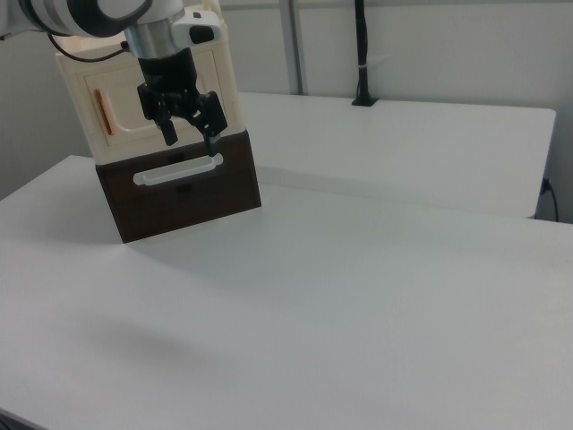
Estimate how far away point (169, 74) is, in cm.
76.0
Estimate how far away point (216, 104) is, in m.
0.793
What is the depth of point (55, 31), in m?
0.676
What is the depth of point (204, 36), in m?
0.744
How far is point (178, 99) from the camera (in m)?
0.805
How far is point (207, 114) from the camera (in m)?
0.787
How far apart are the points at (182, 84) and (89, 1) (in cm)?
18.6
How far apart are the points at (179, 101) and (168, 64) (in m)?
0.067
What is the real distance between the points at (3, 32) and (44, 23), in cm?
5.0
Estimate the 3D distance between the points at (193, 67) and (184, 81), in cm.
2.9
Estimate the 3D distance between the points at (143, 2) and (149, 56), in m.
0.089
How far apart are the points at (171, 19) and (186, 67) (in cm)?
7.3
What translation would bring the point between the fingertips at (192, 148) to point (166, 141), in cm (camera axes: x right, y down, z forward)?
-4.4, -1.3, 1.0
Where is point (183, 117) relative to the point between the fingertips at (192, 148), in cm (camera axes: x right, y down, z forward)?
-0.5, -4.0, -5.2
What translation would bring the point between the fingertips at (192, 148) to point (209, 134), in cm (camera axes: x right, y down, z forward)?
3.5, -1.3, -6.0
